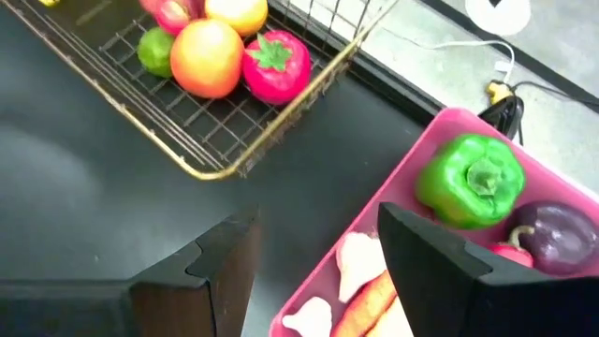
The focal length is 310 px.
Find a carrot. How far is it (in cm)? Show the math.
Pixel: (365, 307)
Opposite edges: (353, 299), (378, 318)
Apparent size = sqrt((378 - 353)^2 + (318 - 299)^2) = 31 px
True size: about 2.5 cm
Depth = focal length * true size / apparent size = 310 * 2.5 / 31 = 25.0 cm
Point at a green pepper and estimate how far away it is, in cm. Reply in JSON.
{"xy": [470, 181], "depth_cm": 24.1}
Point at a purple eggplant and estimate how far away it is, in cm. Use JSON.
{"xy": [554, 237], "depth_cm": 24.6}
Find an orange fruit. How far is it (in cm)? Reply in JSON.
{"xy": [207, 58], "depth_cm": 27.9}
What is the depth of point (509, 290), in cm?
5.0
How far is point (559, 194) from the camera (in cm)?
25.7
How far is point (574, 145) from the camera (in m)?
1.271
